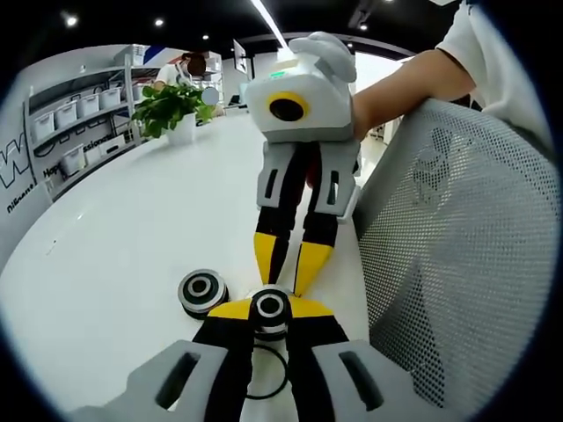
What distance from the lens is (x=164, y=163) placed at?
1.573ft

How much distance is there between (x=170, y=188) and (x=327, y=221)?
1.083 feet

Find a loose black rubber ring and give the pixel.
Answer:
[265, 383]

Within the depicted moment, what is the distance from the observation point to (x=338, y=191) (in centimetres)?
13.0

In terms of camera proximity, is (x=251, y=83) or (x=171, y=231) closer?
(x=251, y=83)

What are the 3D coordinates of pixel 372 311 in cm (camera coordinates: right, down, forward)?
(8.9, 9.2, 14.2)

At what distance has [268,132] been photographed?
14.3 cm

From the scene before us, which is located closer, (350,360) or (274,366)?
(350,360)

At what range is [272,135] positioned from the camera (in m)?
0.149

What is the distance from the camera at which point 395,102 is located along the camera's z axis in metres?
0.173

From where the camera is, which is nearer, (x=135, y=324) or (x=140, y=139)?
(x=135, y=324)

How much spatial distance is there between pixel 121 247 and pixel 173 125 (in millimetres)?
600

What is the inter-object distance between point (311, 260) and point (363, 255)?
10.5 cm

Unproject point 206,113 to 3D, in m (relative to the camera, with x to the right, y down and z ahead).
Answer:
(-0.296, -0.413, 0.649)

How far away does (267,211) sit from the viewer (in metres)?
0.154

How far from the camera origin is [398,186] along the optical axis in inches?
7.37

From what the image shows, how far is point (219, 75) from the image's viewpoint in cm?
342.7

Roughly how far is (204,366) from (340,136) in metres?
0.158
